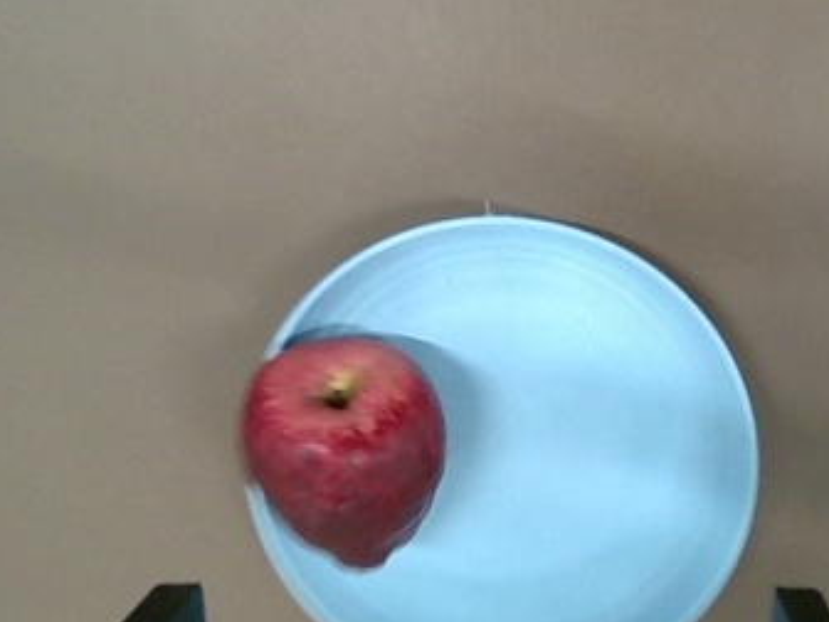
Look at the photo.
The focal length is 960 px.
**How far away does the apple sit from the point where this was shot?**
32.8 centimeters.

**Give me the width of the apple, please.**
7.7 centimeters.

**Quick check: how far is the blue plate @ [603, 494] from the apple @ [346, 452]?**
11.6 centimeters.

